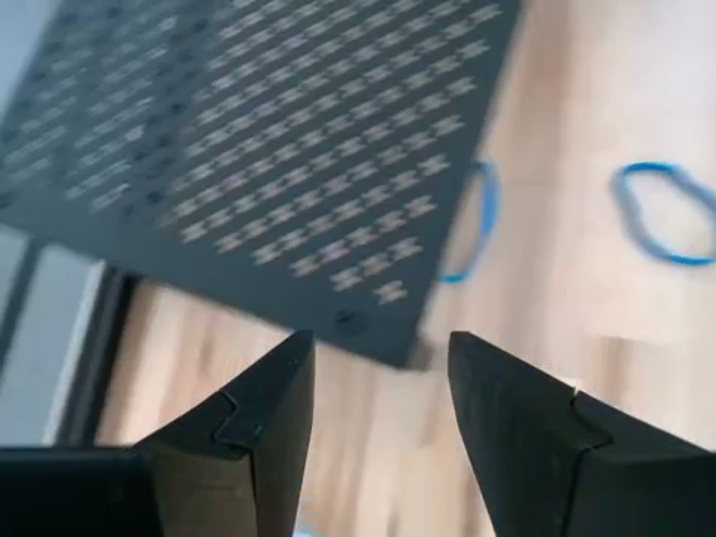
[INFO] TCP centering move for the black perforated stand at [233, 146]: Left 5.3 cm and up 3.7 cm
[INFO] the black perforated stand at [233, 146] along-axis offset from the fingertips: 10.1 cm
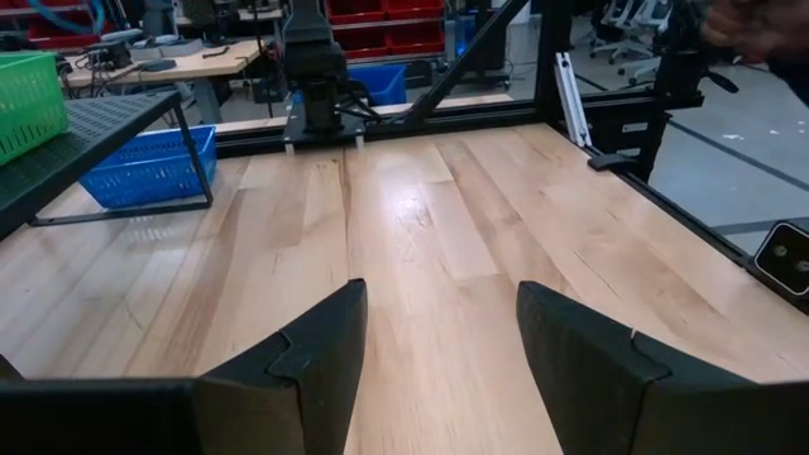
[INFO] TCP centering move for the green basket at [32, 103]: Left 28.2 cm and up 4.3 cm
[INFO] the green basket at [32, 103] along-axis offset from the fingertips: 20.9 cm
